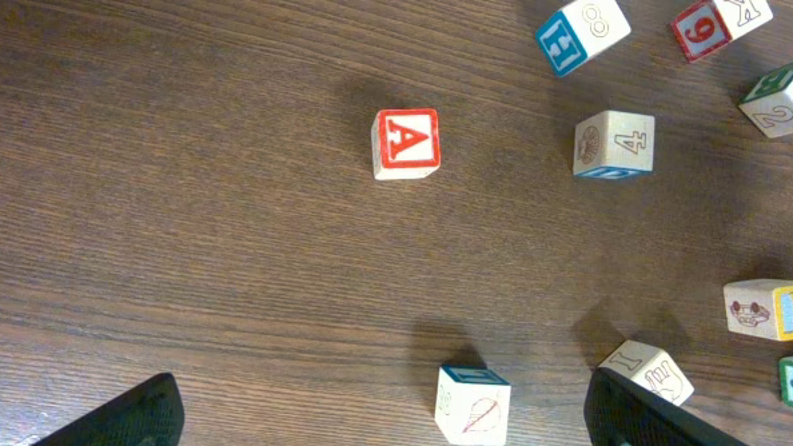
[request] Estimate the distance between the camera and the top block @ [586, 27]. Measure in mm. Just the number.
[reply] 229
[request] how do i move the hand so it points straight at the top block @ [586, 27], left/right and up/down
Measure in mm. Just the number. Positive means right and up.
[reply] 107, 74
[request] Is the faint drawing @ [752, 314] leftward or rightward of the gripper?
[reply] right
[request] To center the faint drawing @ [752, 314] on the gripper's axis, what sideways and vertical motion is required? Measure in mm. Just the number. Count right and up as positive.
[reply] 218, -79
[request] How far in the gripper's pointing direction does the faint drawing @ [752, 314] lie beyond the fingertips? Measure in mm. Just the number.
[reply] 140
